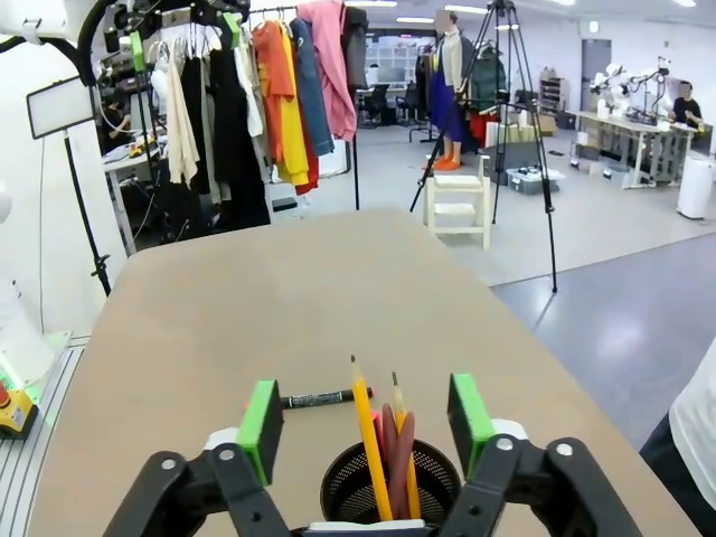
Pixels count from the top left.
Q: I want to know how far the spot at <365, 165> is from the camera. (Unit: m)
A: 4.745 m
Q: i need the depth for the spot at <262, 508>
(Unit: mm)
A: 84 mm
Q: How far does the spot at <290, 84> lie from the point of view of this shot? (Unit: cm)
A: 156.3 cm
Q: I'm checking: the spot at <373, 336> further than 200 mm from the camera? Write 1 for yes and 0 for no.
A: 1
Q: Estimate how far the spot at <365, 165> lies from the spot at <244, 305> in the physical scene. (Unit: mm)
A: 4405 mm
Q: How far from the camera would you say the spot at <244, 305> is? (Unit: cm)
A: 57.9 cm
